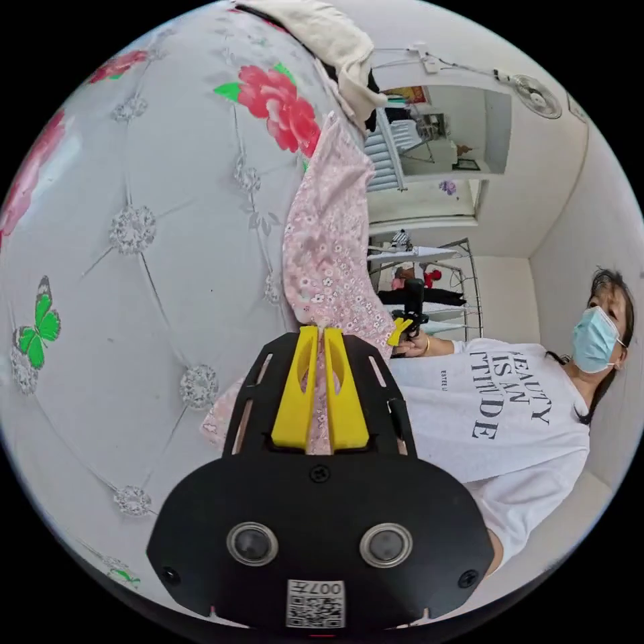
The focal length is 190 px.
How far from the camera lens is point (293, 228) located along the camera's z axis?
0.219m

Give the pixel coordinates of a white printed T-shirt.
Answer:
(510, 415)

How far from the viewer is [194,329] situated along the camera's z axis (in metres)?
0.136

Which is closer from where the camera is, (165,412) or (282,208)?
(165,412)

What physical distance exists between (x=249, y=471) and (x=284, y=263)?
0.207 m

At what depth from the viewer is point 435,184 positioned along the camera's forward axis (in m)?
1.974

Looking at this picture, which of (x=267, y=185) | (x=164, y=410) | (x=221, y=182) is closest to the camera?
(x=164, y=410)

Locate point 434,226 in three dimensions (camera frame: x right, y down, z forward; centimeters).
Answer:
(178.4, -162.6, 247.8)

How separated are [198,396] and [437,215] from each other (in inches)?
142.03

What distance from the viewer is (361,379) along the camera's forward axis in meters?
0.085

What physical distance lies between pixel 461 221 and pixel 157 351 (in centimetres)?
356.9

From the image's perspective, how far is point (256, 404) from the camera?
0.234 feet

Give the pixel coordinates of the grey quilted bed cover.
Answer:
(155, 228)

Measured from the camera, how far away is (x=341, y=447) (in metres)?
0.060

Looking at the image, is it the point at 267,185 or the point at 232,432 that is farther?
the point at 267,185

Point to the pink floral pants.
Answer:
(329,249)

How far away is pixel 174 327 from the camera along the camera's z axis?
12.1 cm

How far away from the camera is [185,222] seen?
0.394ft

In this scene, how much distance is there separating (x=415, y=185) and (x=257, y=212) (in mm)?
3089

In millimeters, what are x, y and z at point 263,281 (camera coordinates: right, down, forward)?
(-66, -51, 200)

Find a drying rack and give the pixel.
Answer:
(477, 295)

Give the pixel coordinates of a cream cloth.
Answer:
[329,33]
